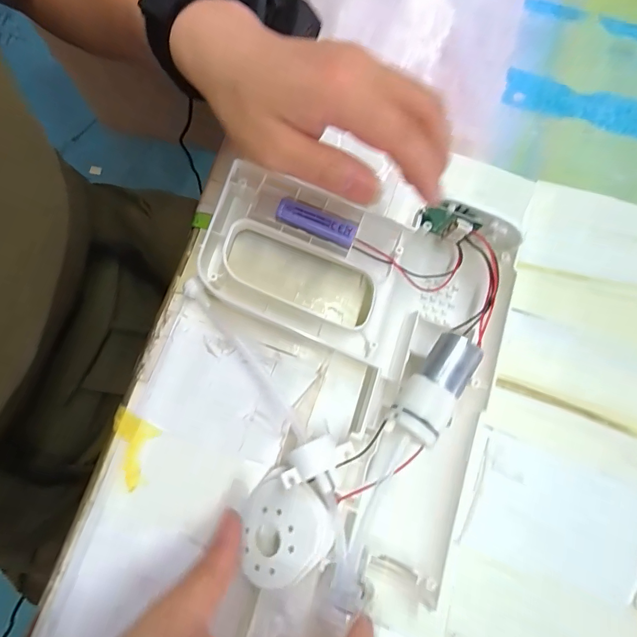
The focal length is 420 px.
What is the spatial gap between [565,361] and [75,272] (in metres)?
0.333

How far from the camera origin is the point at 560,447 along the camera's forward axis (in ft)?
0.898

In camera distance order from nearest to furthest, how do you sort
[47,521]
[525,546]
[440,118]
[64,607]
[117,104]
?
[440,118]
[64,607]
[525,546]
[47,521]
[117,104]

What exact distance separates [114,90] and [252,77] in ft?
3.011

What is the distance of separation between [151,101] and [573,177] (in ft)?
2.934

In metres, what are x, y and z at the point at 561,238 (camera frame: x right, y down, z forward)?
(0.159, -0.055, 0.291)

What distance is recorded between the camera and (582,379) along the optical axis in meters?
0.279

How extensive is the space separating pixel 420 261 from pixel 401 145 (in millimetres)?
118

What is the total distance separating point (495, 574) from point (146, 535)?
20.0cm

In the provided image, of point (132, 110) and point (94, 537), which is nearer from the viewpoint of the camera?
point (94, 537)

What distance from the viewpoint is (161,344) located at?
0.261 metres

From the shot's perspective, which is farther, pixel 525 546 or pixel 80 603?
pixel 525 546

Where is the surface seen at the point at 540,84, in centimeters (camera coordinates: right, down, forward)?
(16.1, -17.3, 31.0)

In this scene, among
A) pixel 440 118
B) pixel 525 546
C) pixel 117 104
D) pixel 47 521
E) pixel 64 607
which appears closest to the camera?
pixel 440 118

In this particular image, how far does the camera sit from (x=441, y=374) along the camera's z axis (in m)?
0.223

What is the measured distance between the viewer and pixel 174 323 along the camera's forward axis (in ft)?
0.859

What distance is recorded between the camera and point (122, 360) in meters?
0.330

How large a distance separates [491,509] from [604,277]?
16.2 centimetres

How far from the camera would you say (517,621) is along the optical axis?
0.257m

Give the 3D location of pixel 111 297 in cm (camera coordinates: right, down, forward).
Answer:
(-16.7, -1.7, 32.0)

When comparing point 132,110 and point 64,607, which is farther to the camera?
point 132,110

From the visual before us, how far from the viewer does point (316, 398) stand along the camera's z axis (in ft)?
0.868

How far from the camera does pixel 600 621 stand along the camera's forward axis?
0.846ft
